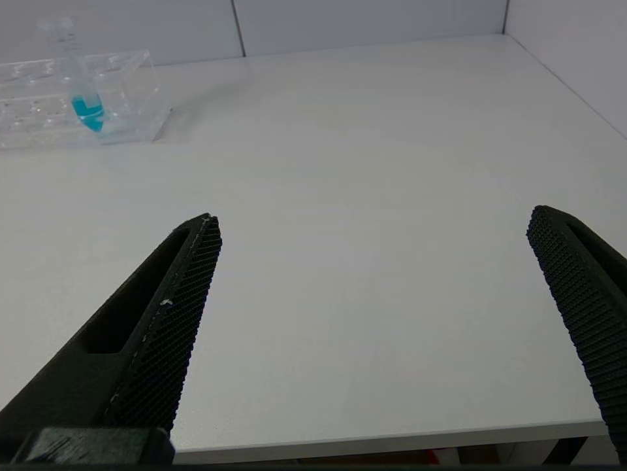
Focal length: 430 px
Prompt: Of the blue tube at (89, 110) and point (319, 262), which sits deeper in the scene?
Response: blue tube at (89, 110)

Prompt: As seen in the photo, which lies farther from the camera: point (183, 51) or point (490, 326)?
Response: point (183, 51)

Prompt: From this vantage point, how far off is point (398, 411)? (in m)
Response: 0.236

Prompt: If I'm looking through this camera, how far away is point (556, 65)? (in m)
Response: 0.524

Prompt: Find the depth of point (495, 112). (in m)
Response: 0.475

